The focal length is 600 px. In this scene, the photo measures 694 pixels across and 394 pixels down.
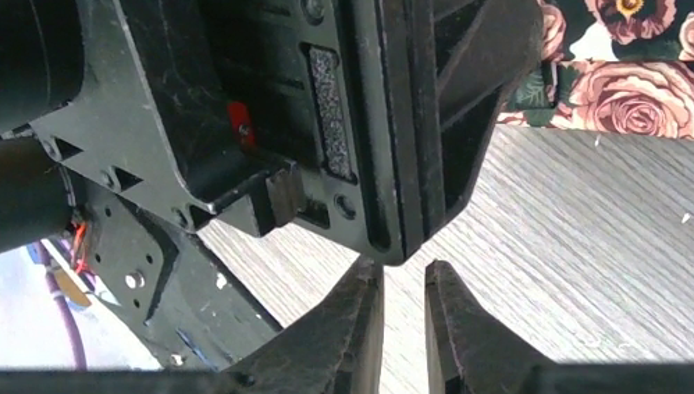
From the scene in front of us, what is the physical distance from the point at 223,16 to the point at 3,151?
1.031 ft

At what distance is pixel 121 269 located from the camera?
0.37 m

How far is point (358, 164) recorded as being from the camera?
0.08 metres

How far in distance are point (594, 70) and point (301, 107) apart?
115 mm

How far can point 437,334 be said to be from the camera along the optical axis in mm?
94

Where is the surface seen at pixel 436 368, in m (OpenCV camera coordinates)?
(0.013, 0.025, 0.086)

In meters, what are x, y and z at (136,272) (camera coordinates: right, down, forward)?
(-0.120, 0.044, 0.362)

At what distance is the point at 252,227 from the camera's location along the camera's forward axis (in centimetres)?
9.0

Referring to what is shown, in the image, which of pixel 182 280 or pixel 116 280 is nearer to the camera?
pixel 182 280

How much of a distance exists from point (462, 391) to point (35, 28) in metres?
0.07

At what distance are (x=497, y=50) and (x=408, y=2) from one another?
0.189ft

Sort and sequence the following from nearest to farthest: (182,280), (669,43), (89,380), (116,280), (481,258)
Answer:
(89,380) < (669,43) < (481,258) < (182,280) < (116,280)

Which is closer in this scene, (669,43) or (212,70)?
(212,70)

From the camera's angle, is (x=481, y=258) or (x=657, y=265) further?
(x=481, y=258)

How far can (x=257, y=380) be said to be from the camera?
0.245 feet

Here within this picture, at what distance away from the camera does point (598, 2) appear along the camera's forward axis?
157 mm

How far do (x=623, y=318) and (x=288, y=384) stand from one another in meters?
0.15

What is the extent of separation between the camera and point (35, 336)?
0.50 m

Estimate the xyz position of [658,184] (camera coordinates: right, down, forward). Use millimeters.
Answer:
(94, -4, 171)

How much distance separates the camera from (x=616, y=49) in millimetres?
157

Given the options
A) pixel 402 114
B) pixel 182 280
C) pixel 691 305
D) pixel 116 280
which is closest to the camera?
pixel 402 114

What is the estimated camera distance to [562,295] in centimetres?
20.2

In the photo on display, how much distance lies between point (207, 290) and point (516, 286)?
186 mm
